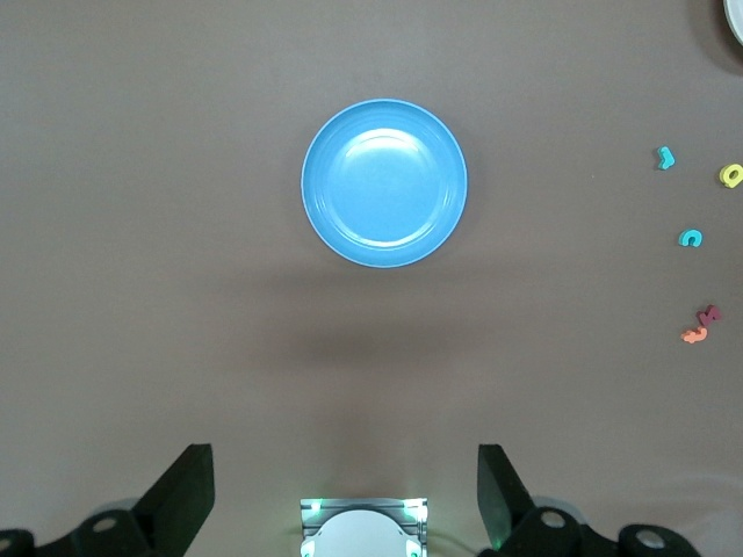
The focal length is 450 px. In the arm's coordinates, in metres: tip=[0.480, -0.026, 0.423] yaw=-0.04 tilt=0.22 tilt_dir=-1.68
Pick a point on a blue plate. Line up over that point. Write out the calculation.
Blue plate: at (386, 171)
Spot straight below the gripper: (371, 232)
Offset right in the picture ≈ 0.019 m
Offset up in the picture ≈ 0.075 m
Picture right, in the arm's axes = (cos(yaw), sin(yaw)) = (cos(-0.04), sin(-0.04)) = (0.999, -0.040)
Picture up, in the arm's axes = (-sin(yaw), cos(yaw)) = (0.040, 0.999)
Move = offset right × picture right + offset up × picture up = 0.019 × (0.999, -0.040) + 0.075 × (0.040, 0.999) = (0.022, 0.074) m
Target = tip + move = (0.480, -0.026) + (0.022, 0.074) = (0.502, 0.048) m
Distance to move = √(0.022² + 0.074²) = 0.077 m
Lined up to begin with (within 0.02 m)? 0.077 ≥ 0.02, so no
